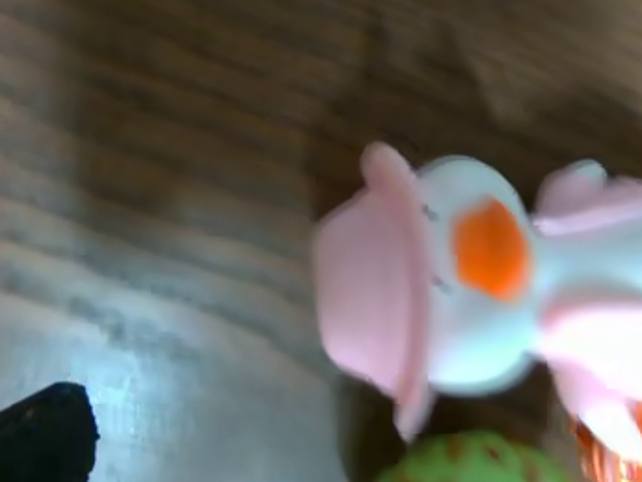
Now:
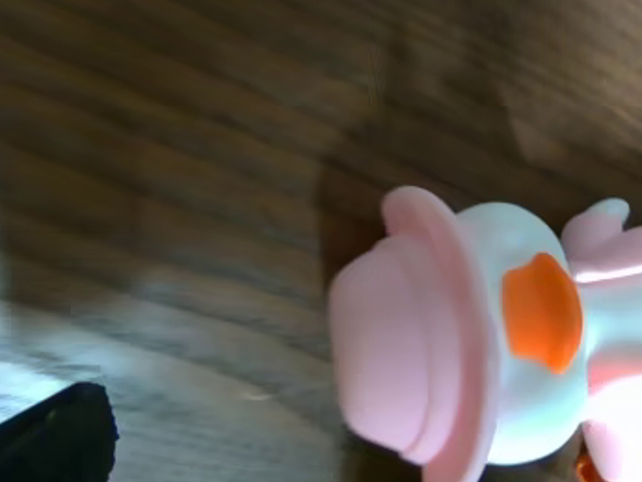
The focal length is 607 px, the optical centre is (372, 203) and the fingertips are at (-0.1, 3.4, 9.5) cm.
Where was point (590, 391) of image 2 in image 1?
[542, 325]
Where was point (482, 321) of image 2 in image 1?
[425, 255]
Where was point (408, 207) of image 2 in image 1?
[373, 163]
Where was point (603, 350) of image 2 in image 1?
[560, 291]
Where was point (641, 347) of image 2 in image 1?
[597, 288]
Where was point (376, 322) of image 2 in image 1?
[345, 266]
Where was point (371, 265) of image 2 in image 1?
[342, 217]
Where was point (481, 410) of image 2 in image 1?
[425, 333]
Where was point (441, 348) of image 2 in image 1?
[395, 284]
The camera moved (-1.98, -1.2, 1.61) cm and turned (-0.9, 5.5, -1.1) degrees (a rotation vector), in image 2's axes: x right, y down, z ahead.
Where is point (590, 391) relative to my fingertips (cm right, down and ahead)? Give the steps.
Match in image 1: (542, 325)
Lens distortion: small
Without the rotation = (542, 325) rotated by (0.9, -5.5, 1.1) degrees = (478, 315)
Parallax in x = 478 - 590 = -112 px
Pixels from centre = 478 - 372 = 106 px
Depth = (focal length * move right - pixels from centre * move ahead) / parallax = (607 * (-1.98) - 106 * 1.61) / (-112) = (-1201.86 - 170.66) / (-112) = -1372.52 / (-112) = 12.3 cm
Right of the camera = (x - centre x) * depth / focal length = (590 - 372) * 12.3 / 607 = 4.4 cm
Down from the camera = (y - centre y) * depth / focal length = (391 - 203) * 12.3 / 607 = 3.8 cm
From the fingertips = (right, down, depth) - fingertips = (4.4, 3.8, 12.3) - (-0.1, 3.4, 9.5) = (4.5, 0.4, 2.8) cm
Would the fingertips close on that exact spot? no
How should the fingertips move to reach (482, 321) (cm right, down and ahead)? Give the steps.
Match in image 1: (425, 255)
Lens distortion: small
Without the rotation = (425, 255) rotated by (0.9, -5.5, 1.1) degrees = (366, 246)
Parallax in x = 366 - 482 = -116 px
Pixels from centre = 366 - 372 = -6 px
Depth = (focal length * move right - pixels from centre * move ahead) / parallax = (607 * (-1.98) - (-6) * 1.61) / (-116) = (-1201.86 - (-9.66)) / (-116) = -1192.2 / (-116) = 10.3 cm
Right of the camera = (x - centre x) * depth / focal length = (482 - 372) * 10.3 / 607 = 1.9 cm
Down from the camera = (y - centre y) * depth / focal length = (321 - 203) * 10.3 / 607 = 2.0 cm
From the fingertips = (right, down, depth) - fingertips = (1.9, 2.0, 10.3) - (-0.1, 3.4, 9.5) = (2.0, -1.4, 0.8) cm
Would the fingertips close on that exact spot? maybe
